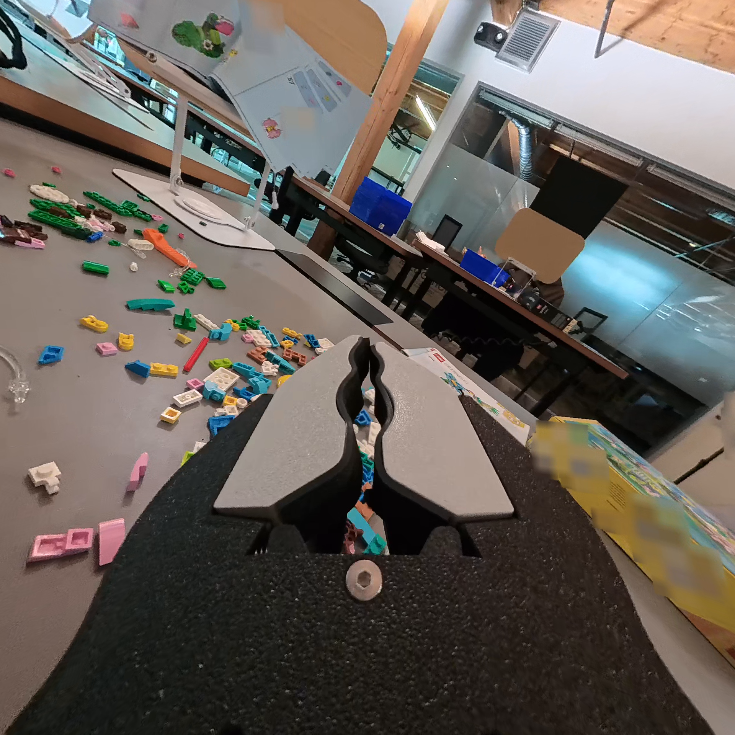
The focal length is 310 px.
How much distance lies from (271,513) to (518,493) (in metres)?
0.053

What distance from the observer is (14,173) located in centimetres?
32.6

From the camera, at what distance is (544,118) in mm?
3163

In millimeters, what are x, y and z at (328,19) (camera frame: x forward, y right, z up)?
(439, -55, 495)

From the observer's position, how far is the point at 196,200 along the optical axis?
570 mm

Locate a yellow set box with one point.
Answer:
(636, 497)

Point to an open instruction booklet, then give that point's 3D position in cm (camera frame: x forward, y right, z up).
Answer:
(278, 91), at (42.5, -12.3, 38.0)

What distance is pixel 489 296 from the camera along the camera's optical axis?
1.625 meters

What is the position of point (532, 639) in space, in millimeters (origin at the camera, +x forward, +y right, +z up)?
(44, 23, -38)

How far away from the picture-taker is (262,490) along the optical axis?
6.7 centimetres

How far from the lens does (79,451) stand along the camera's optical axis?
14.8cm

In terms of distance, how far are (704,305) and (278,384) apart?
13.649 feet

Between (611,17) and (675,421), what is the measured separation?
3.751 m

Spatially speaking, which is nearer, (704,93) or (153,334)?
(153,334)

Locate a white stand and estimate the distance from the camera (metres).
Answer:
[199, 206], 0.523 metres

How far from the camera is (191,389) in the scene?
210 millimetres

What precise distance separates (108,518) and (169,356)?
0.125 metres

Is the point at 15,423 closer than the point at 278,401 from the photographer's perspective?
No

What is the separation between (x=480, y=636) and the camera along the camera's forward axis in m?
0.044
